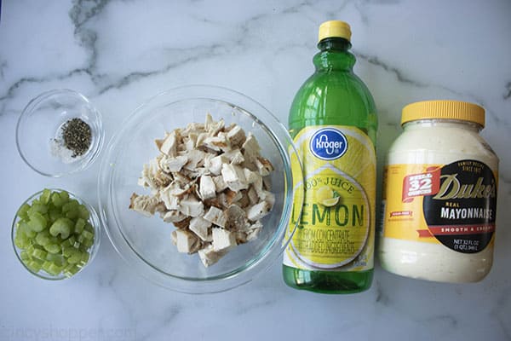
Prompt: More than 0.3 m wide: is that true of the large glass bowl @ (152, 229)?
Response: No.

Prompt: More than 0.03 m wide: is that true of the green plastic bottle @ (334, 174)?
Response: Yes.

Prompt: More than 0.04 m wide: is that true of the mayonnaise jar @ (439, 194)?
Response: Yes.

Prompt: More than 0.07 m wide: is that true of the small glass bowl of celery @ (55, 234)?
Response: Yes.

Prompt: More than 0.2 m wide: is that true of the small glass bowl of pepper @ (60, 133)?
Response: No.

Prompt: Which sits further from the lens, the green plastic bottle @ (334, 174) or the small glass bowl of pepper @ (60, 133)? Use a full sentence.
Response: Of the small glass bowl of pepper @ (60, 133) and the green plastic bottle @ (334, 174), the one sitting further away is the small glass bowl of pepper.

